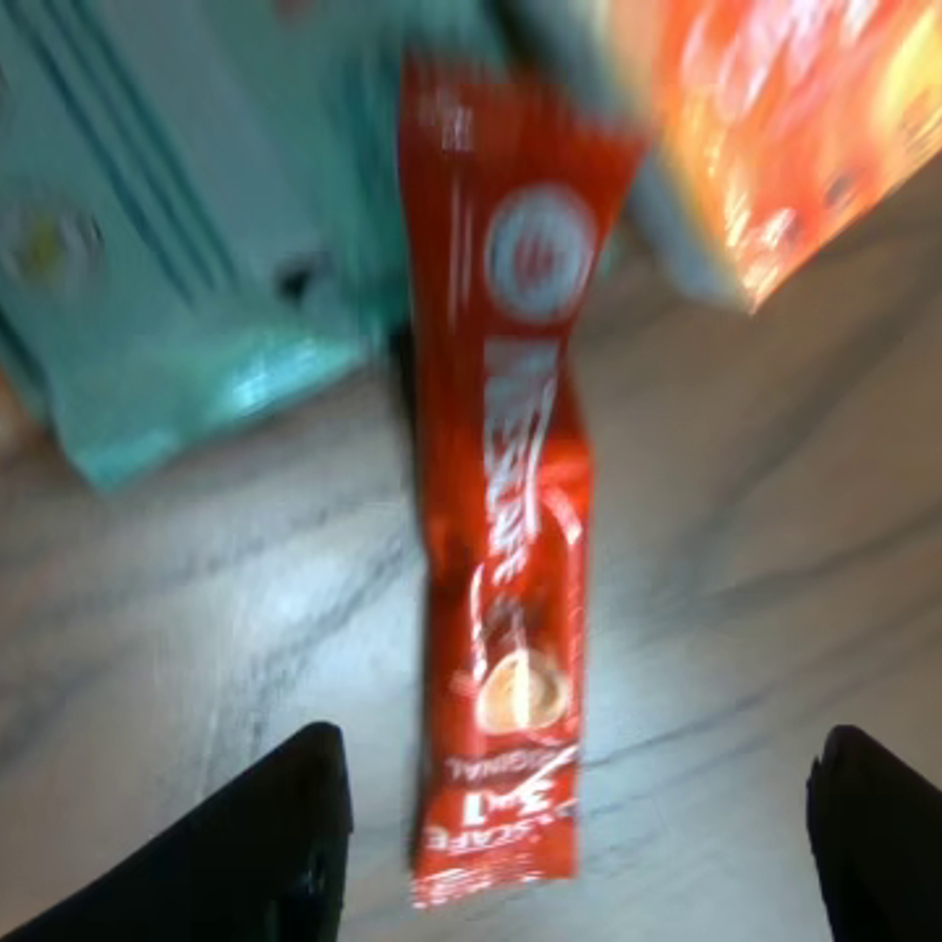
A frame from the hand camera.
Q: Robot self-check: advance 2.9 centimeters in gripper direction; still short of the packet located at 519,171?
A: yep
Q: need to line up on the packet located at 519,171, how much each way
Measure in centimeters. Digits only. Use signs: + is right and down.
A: -0.7, -5.8
